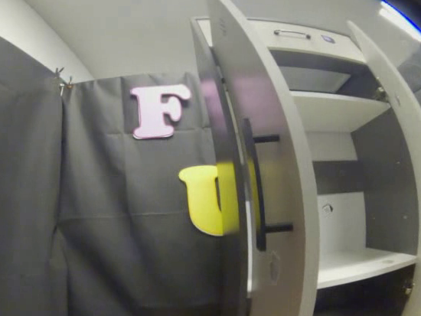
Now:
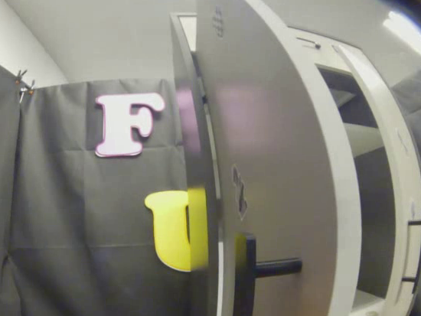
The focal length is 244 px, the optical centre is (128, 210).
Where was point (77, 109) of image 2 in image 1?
[114, 99]
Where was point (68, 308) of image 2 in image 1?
[110, 273]
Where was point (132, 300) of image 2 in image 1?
[170, 264]
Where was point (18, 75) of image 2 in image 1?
[56, 72]
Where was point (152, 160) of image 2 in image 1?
[183, 140]
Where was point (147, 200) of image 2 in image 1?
[181, 174]
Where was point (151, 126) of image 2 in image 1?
[181, 112]
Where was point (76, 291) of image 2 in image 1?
[118, 256]
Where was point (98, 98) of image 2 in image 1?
[132, 90]
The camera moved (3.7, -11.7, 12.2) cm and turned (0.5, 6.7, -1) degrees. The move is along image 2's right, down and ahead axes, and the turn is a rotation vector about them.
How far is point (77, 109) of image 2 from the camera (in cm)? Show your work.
Same point in image 1: (114, 99)
Lens distortion: too large to triangulate
Estimated depth ≈ 99.9 cm
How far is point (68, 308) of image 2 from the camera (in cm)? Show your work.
Same point in image 1: (110, 273)
Lens distortion: too large to triangulate
Estimated depth ≈ 83.6 cm
